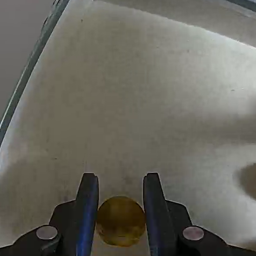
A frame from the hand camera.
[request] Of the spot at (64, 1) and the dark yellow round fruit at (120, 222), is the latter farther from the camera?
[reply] Nope
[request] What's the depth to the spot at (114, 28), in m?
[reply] 0.162 meters
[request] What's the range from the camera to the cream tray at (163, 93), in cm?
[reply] 15.1 centimeters
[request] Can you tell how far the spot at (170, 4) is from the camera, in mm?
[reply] 153 millimeters
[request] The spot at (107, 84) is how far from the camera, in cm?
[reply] 15.2 centimeters
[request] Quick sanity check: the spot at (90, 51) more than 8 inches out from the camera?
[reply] Nope
